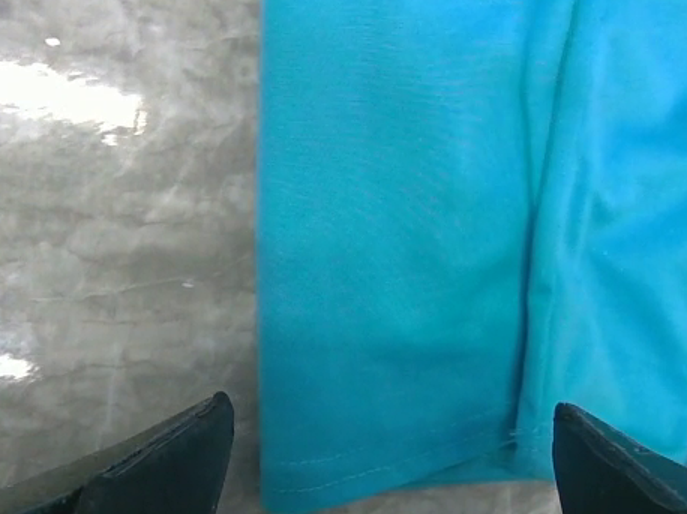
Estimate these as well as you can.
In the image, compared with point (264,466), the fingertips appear higher.
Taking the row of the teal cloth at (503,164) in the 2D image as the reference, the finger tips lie below it.
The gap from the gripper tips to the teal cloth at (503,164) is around 11 centimeters.
